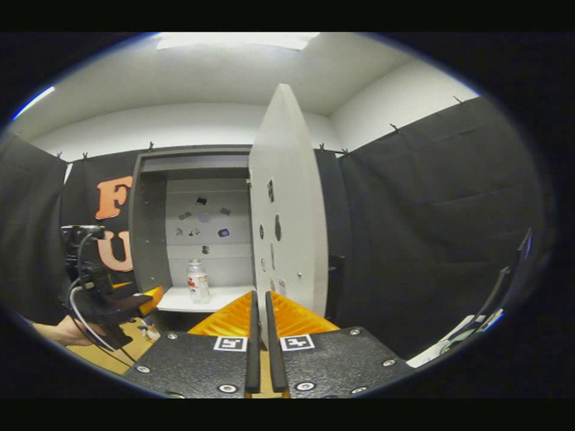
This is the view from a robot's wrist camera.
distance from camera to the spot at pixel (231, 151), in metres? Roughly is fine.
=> 0.62 metres
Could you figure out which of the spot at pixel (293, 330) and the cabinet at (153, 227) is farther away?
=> the cabinet at (153, 227)
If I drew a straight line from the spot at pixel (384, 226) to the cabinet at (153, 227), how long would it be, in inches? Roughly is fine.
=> 50 inches
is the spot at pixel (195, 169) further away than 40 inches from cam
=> no
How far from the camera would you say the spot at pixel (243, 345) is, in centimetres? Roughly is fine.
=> 6 centimetres
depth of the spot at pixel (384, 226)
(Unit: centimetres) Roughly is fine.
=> 113 centimetres
